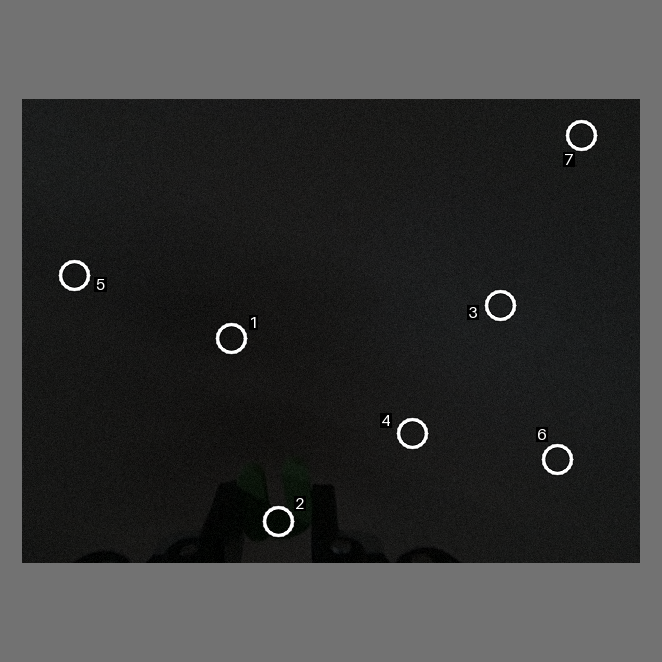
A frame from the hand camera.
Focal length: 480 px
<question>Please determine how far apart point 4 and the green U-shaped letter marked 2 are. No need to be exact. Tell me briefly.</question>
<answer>Roughly 0.09 m.</answer>
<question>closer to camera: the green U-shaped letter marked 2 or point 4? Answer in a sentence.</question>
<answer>The green U-shaped letter marked 2 is closer.</answer>
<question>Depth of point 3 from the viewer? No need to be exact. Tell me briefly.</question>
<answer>Roughly 0.21 m.</answer>
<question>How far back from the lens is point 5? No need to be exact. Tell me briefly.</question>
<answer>Approximately 0.21 m.</answer>
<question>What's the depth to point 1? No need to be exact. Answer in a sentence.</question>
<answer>Point 1 sits about 0.21 m away.</answer>
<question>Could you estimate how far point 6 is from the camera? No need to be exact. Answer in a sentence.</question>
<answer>It's 0.21 m away.</answer>
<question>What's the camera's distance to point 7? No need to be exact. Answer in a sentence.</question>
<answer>Its depth is about 0.20 m.</answer>
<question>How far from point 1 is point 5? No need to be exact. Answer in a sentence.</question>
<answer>The distance is about 0.08 m.</answer>
